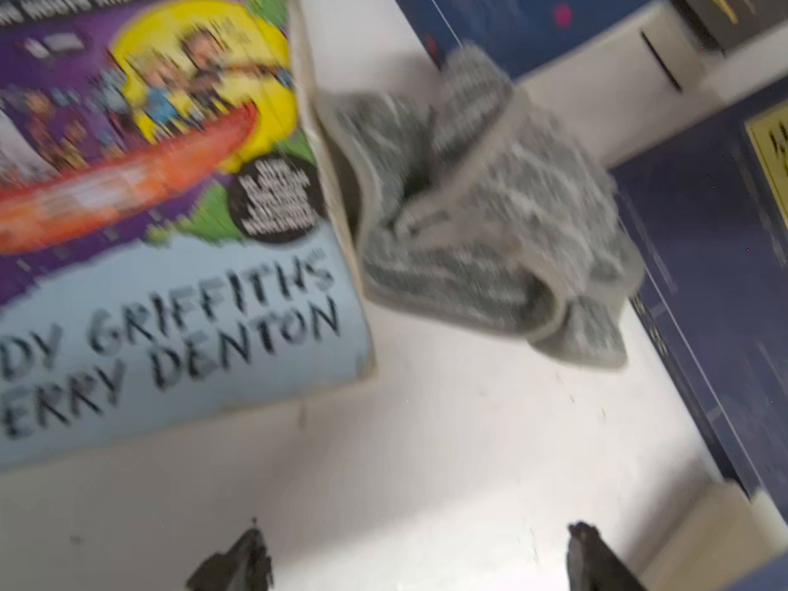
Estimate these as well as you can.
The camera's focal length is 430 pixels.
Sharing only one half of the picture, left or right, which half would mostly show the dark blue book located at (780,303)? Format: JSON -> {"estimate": "right"}
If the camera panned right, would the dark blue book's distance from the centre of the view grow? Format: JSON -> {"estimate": "no"}
